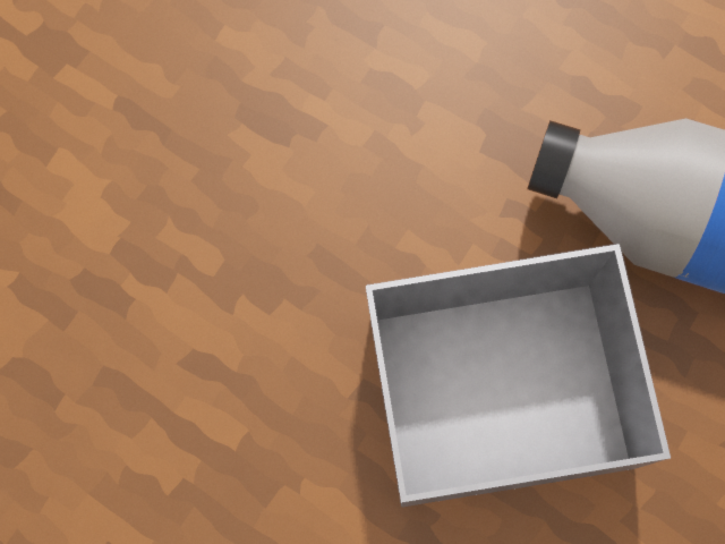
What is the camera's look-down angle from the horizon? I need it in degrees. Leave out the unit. 74
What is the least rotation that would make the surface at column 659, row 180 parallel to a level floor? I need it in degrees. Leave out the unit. 32
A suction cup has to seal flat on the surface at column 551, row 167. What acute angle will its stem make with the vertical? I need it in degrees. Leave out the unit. 36
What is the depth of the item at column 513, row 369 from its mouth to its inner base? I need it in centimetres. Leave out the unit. 5.3
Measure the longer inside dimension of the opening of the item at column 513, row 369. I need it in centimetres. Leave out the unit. 9.3
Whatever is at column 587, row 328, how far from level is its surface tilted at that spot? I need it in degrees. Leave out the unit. 0
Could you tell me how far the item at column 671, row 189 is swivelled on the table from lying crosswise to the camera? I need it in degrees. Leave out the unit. 20
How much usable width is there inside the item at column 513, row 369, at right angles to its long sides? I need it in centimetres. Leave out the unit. 7.7
